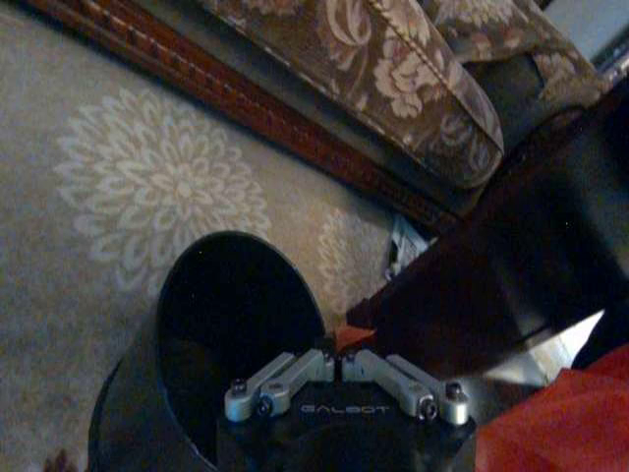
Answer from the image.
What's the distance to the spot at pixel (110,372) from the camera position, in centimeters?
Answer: around 47.7 centimeters
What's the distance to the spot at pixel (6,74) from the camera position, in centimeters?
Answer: around 56.9 centimeters
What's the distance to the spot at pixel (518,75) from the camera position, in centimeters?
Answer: around 113.9 centimeters
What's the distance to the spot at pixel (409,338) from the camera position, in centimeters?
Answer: around 79.7 centimeters
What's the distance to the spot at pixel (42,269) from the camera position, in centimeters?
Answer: around 47.8 centimeters
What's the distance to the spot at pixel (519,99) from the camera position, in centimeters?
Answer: around 113.1 centimeters
